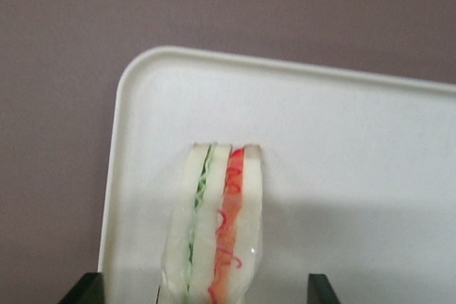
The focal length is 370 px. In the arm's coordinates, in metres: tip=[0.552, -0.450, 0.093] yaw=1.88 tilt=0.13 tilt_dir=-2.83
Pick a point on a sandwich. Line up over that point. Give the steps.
Sandwich: pixel (212, 263)
Spot straight below the gripper: (212, 261)
Gap right in the image ~ 0.000 m
Gap up in the image ~ -0.001 m
Image right, in the arm's axes = (cos(yaw), sin(yaw)) = (cos(1.88), sin(1.88)) = (-0.304, 0.953)
Image up, in the arm's axes = (-sin(yaw), cos(yaw)) = (-0.953, -0.304)
Move = gap right * image right + gap up * image up = 0.000 * (-0.304, 0.953) + (-0.001) * (-0.953, -0.304) = (0.001, 0.000) m
Goal = tip + move = (0.552, -0.450) + (0.001, 0.000) = (0.553, -0.450) m
Distance to move = sqrt(0.001**2 + 0.000**2) = 0.001 m
Lined up already (within 0.02 m)? 0.001 < 0.02, so yes
